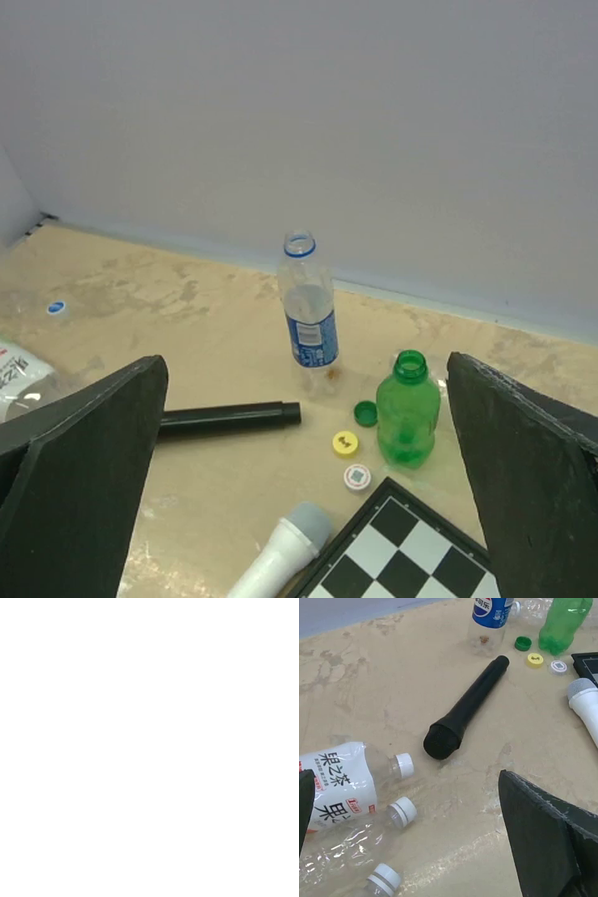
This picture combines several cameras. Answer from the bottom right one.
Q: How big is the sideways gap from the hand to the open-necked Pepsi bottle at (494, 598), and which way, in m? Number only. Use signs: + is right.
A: 0.120
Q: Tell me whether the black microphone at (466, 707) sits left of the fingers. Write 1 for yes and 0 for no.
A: 0
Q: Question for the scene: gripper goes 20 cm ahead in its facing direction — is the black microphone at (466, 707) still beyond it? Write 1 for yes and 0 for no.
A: 1
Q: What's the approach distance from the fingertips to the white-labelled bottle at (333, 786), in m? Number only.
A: 0.095
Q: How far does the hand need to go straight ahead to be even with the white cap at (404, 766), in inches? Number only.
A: 5.4
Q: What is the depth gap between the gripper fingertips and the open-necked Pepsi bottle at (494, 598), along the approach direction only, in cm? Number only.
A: 38.4
